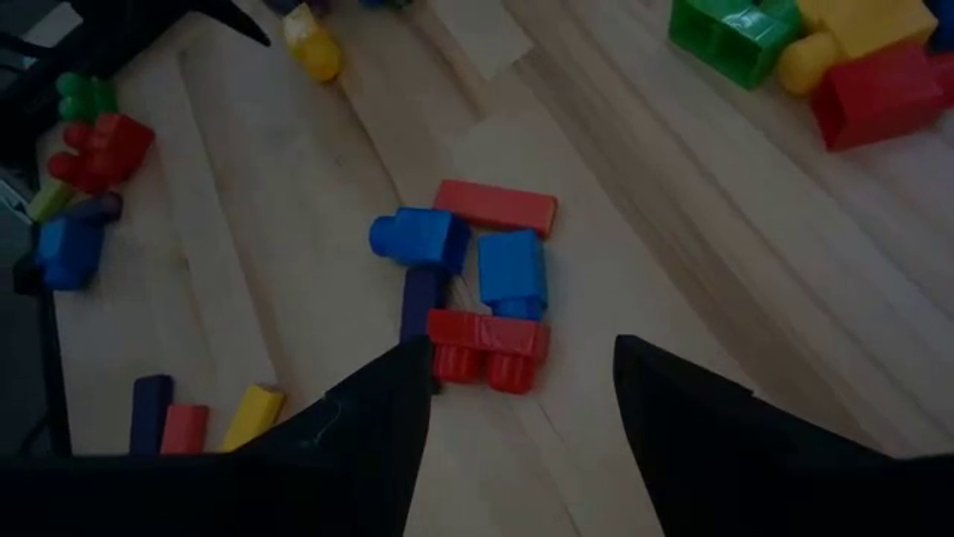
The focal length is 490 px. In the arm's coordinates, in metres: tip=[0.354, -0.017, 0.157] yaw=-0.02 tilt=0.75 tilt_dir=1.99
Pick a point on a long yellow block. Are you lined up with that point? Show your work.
Long yellow block: pixel (260, 407)
Where the gripper would land if lowered vertically: (618, 395)
Error right in the image ≈ -0.225 m
Error up in the image ≈ -0.006 m
Image right, in the arm's axes = (cos(yaw), sin(yaw)) = (cos(-0.02), sin(-0.02)) = (1.000, -0.020)
Image up, in the arm's axes = (-sin(yaw), cos(yaw)) = (0.020, 1.000)
Move = error right × image right + error up × image up = -0.225 × (1.000, -0.020) + (-0.006) × (0.020, 1.000) = (-0.225, -0.001) m
Target = tip + move = (0.354, -0.017) + (-0.225, -0.001) = (0.129, -0.018) m
Length of the move = √((-0.225)² + (-0.001)²) = 0.225 m
Lined up (within 0.02 m)? 0.225 ≥ 0.02, so no
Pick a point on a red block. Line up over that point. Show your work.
Red block: pixel (495, 208)
Where the gripper would land if lowered vertically: (618, 395)
Error right in the image ≈ -0.062 m
Error up in the image ≈ 0.111 m
Image right, in the arm's axes = (cos(yaw), sin(yaw)) = (cos(-0.02), sin(-0.02)) = (1.000, -0.020)
Image up, in the arm's axes = (-sin(yaw), cos(yaw)) = (0.020, 1.000)
Move = error right × image right + error up × image up = -0.062 × (1.000, -0.020) + 0.111 × (0.020, 1.000) = (-0.060, 0.112) m
Target = tip + move = (0.354, -0.017) + (-0.060, 0.112) = (0.294, 0.095) m
Length of the move = √((-0.060)² + 0.112²) = 0.127 m
Lined up to begin with (within 0.02 m)? 0.127 ≥ 0.02, so no
